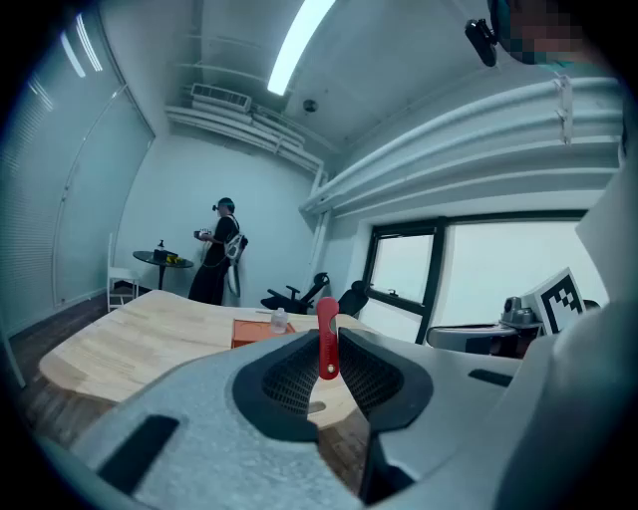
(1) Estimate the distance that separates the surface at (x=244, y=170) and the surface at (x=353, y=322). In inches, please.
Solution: 99.8 inches
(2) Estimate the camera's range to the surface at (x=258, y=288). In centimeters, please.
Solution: 222.9 centimeters
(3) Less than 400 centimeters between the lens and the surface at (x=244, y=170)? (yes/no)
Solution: Yes
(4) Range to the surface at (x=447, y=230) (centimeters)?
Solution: 113.4 centimeters
